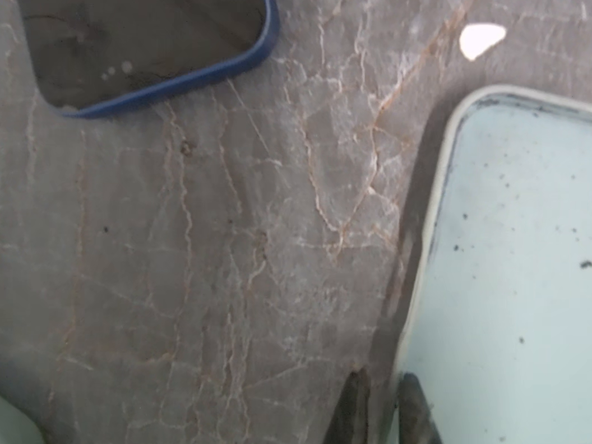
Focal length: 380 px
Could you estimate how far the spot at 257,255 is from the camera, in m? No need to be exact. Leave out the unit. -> 0.12
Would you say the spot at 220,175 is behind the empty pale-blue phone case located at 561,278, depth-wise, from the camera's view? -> Yep.
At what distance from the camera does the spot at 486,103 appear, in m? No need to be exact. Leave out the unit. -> 0.09
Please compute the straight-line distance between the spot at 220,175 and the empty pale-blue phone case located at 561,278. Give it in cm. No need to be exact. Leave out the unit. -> 10
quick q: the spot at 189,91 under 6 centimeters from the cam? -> Nope.
